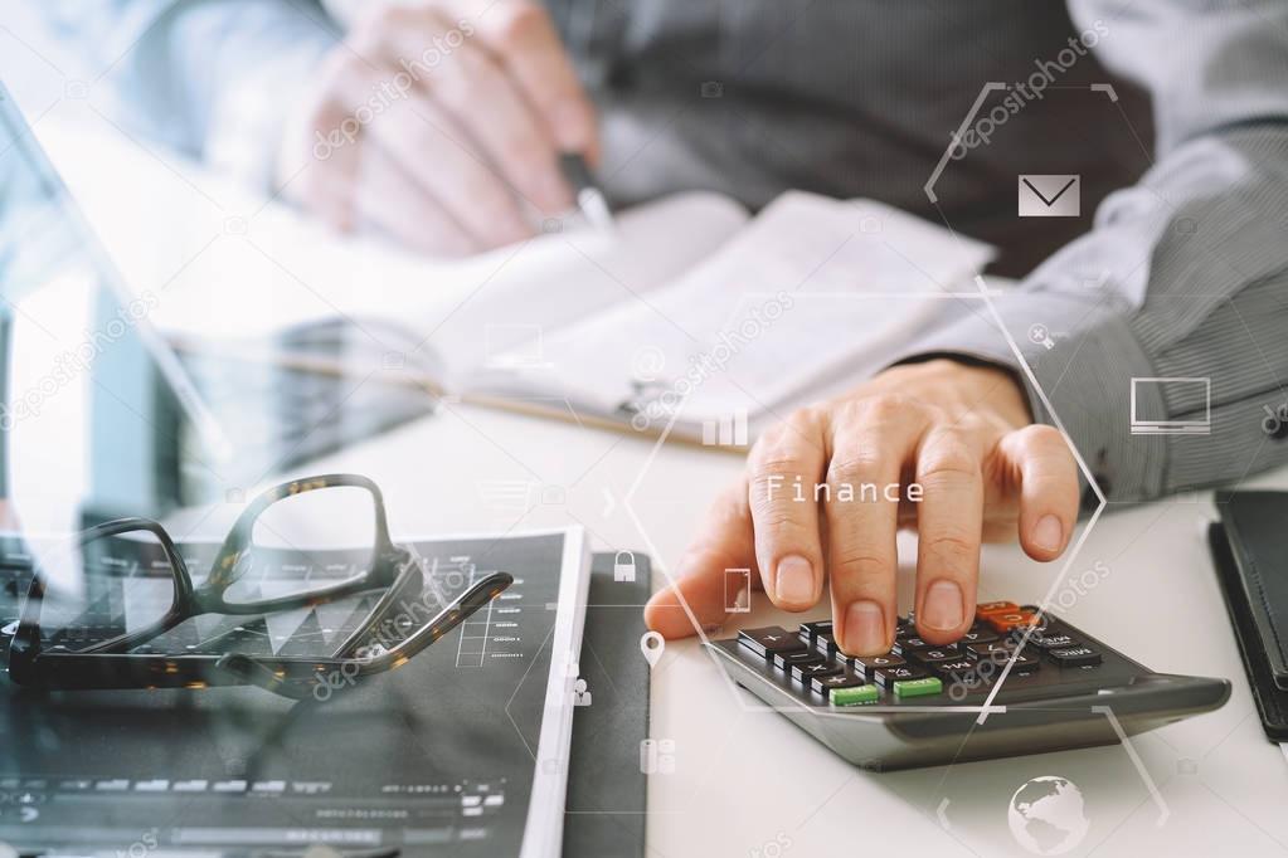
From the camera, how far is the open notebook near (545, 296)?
63 centimeters
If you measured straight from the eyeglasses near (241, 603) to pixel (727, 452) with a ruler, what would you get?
19 centimeters
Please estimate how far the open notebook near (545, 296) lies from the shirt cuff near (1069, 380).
23 centimeters
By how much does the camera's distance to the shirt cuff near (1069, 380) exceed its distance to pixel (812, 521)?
7 centimeters
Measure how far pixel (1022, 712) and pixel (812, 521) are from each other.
9 centimeters
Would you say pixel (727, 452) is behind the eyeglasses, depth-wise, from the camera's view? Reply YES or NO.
YES
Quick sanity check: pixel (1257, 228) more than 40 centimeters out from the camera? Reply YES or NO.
YES
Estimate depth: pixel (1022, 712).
38 centimeters
